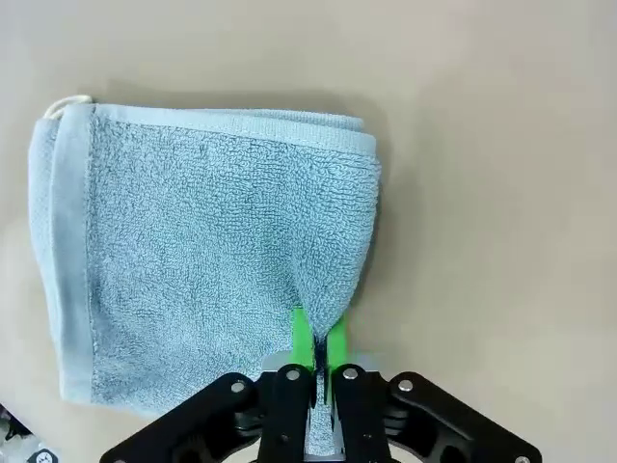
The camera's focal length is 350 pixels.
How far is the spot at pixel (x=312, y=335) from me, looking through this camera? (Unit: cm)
12.7
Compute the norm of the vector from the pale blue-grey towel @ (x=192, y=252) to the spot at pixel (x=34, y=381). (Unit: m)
0.336
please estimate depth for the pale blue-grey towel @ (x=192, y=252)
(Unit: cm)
14.5
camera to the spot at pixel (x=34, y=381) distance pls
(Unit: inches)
11.2
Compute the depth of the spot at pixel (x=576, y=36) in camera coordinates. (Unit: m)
0.097
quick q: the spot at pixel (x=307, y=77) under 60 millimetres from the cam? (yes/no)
no
